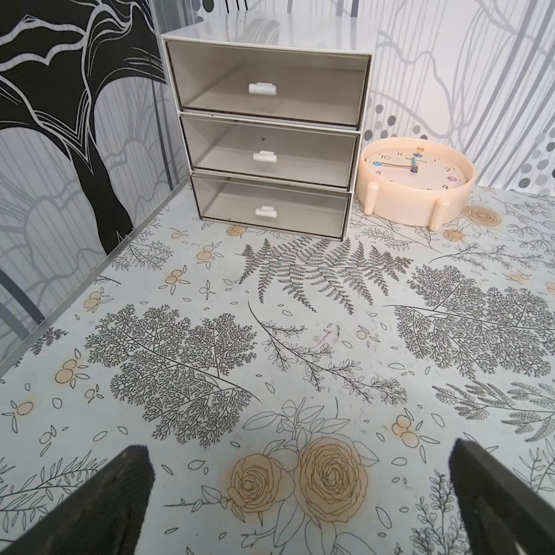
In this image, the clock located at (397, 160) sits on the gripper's right.
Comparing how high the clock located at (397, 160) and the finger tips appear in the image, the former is higher.
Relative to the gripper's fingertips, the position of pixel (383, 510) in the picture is lower.
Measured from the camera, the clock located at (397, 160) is 15 inches away.
